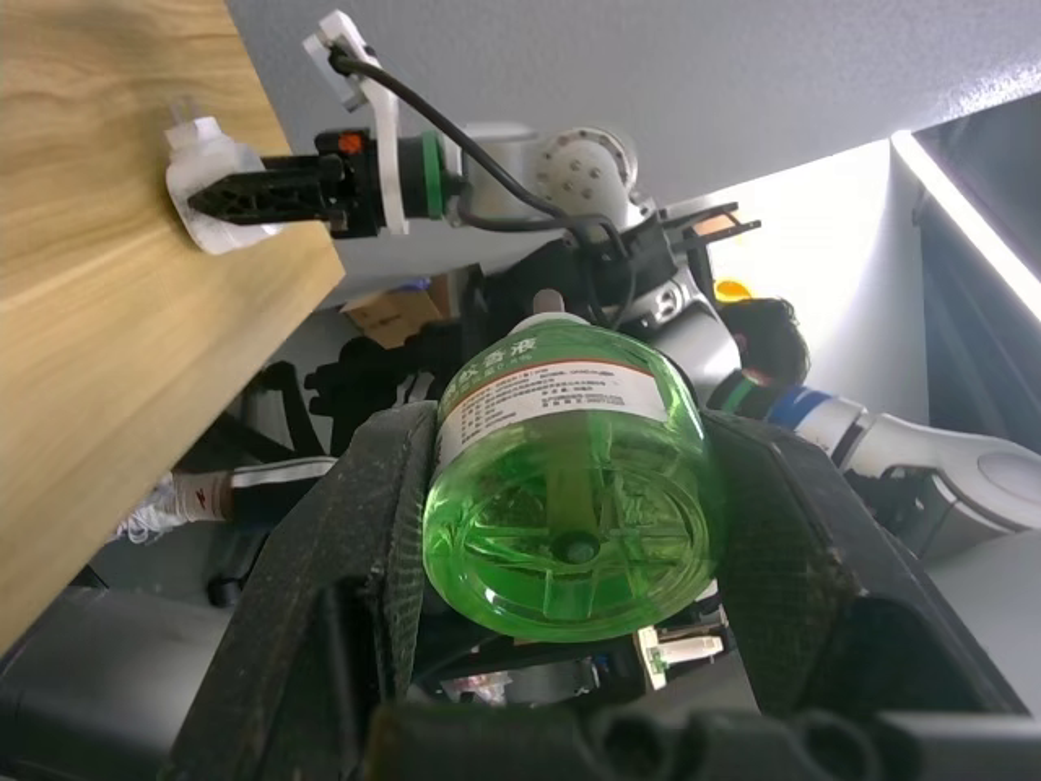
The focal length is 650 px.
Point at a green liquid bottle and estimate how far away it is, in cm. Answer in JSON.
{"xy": [573, 519], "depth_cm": 8.7}
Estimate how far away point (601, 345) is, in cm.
9.6
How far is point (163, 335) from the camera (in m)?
0.323
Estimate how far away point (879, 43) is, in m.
0.729
